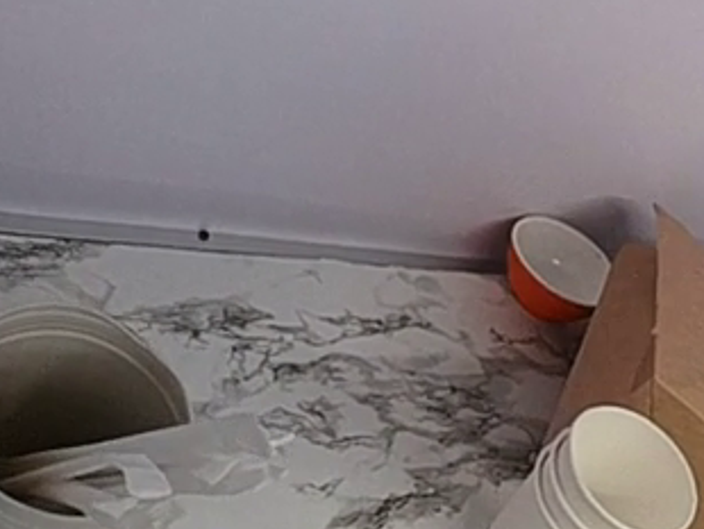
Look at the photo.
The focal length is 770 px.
Given pixel column 39, row 459 and pixel column 148, row 212, the farther one from the lens is pixel column 148, row 212.
Given pixel column 203, row 450 and pixel column 128, row 141, the farther one from the lens is pixel column 128, row 141.
Given pixel column 73, row 521 and pixel column 23, row 259, the farther one from the lens is pixel column 23, row 259.
The scene depth at pixel column 53, row 464 is 28 cm.
Pixel column 53, row 464 and pixel column 203, row 450 sit about 9 cm from each other.
The actual distance between pixel column 73, row 521 and pixel column 128, row 141 is close to 36 cm.
